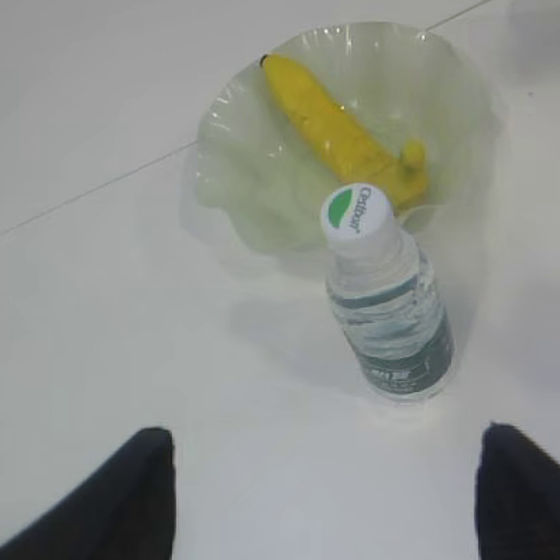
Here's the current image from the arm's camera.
With two side-by-side cameras at this spot, which would have the bigger pixel offset between views: the banana or the bottle at (381, 278)?
=> the bottle
For the slowest grab of the bottle at (381, 278), should the gripper parked at the right or left edge of the picture be used?
=> left
A robot must reject the incorrect claim about distance to the camera. Which does it reject: the banana is nearer or the bottle at (381, 278) is nearer?
=> the banana is nearer
If an object sitting exactly at the photo's centre swapped places with the bottle at (381, 278), which way would the bottle at (381, 278) move, right or left?
=> left
